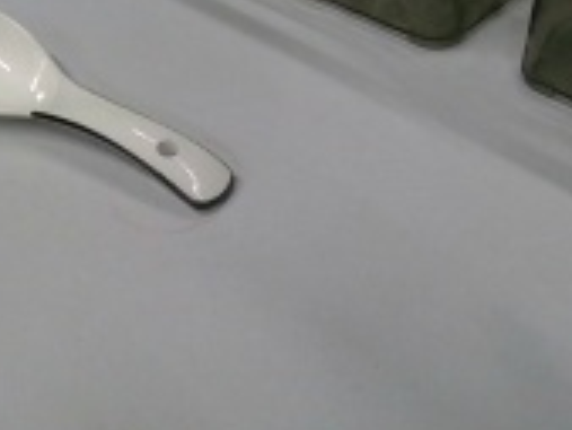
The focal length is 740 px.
[INFO] depth to the white spoon at <38, 103> (m): 0.23
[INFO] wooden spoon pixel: no wooden spoon visible
